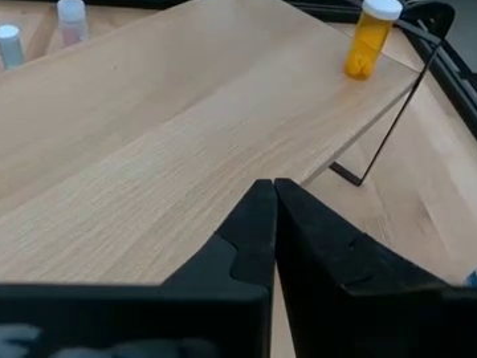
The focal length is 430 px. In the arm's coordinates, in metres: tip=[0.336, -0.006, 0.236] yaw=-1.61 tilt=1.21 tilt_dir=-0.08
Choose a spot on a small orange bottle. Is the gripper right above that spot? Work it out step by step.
Small orange bottle: at (382, 7)
Where the gripper would land: (228, 351)
Error right in the picture ≈ 0.098 m
Error up in the picture ≈ 0.203 m
Picture right, in the arm's axes = (cos(yaw), sin(yaw)) = (cos(-1.61), sin(-1.61)) = (-0.039, -0.999)
Picture up, in the arm's axes = (-sin(yaw), cos(yaw)) = (0.999, -0.039)
Move = error right × picture right + error up × picture up = 0.098 × (-0.039, -0.999) + 0.203 × (0.999, -0.039) = (0.199, -0.106) m
Target = tip + move = (0.336, -0.006) + (0.199, -0.106) = (0.535, -0.112) m
Distance to move = √(0.199² + (-0.106)²) = 0.225 m
Lined up (within 0.02 m)? 0.225 ≥ 0.02, so no
